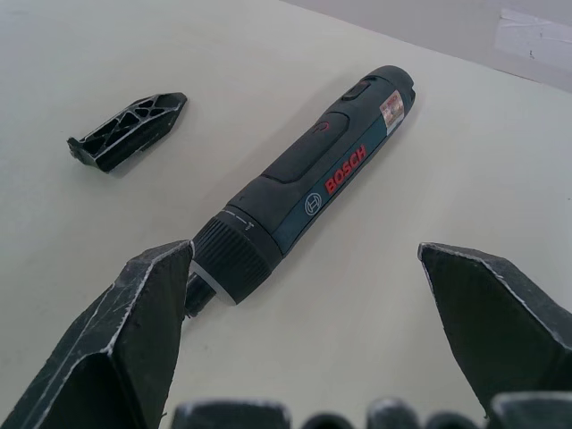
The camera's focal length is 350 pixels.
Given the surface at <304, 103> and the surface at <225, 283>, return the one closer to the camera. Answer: the surface at <225, 283>
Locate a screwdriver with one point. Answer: <304, 201>
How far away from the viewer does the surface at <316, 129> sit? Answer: roughly 7.4in
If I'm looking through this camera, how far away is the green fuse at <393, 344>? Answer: not in this picture
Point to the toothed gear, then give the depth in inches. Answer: not in this picture
